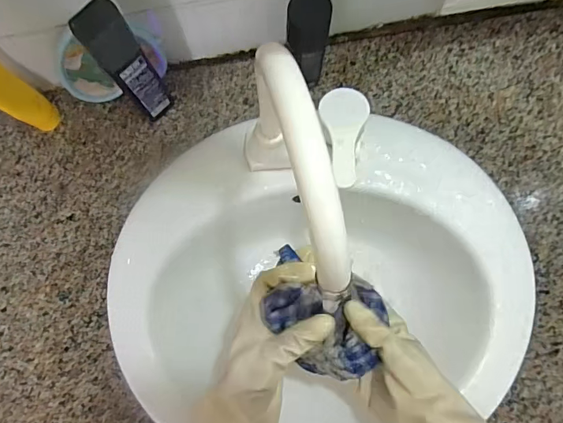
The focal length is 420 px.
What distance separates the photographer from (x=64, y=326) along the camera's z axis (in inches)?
20.01

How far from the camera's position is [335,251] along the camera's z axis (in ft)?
0.78

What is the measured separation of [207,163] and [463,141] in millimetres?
324

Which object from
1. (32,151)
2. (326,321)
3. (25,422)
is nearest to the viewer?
(326,321)

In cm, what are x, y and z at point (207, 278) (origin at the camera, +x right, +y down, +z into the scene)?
(-10.6, 9.4, 57.8)

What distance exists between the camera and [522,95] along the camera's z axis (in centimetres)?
55.2

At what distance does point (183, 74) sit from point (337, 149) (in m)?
0.27

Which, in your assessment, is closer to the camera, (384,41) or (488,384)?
(488,384)

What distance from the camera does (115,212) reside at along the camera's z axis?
53.5cm

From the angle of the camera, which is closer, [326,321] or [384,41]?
[326,321]

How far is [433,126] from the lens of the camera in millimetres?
547

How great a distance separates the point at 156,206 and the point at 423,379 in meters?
0.36

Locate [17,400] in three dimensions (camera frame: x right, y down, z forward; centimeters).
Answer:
(-33.4, 23.8, 49.2)

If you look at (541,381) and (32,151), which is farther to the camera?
(32,151)

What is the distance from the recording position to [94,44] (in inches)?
15.32

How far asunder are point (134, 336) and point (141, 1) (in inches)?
15.16

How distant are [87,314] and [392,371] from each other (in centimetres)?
36.9

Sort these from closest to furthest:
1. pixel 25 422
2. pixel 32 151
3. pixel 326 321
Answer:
pixel 326 321 < pixel 25 422 < pixel 32 151

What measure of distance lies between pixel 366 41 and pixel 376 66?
38mm

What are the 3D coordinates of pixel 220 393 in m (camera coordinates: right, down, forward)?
(-0.055, 0.161, 0.360)

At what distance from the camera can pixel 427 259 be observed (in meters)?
0.57

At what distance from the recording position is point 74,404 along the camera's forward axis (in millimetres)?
491

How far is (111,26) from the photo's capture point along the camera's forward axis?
39.1 cm
